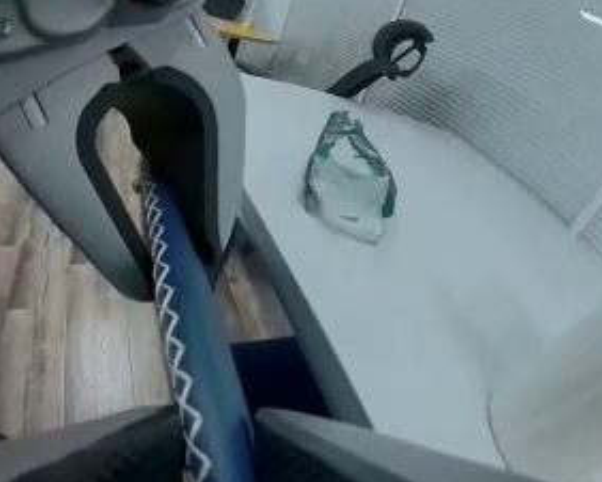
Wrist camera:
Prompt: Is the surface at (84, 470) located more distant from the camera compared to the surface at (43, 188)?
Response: No

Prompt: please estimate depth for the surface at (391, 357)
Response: 21.3 centimetres

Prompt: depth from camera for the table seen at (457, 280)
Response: 33.1 centimetres

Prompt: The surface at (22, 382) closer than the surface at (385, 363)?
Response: No

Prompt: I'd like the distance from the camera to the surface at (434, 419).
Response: 18.8 centimetres

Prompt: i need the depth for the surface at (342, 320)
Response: 22.2 centimetres

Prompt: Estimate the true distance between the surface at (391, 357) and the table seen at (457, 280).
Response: 16.0 centimetres

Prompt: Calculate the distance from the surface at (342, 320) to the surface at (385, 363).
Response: 4.0 centimetres

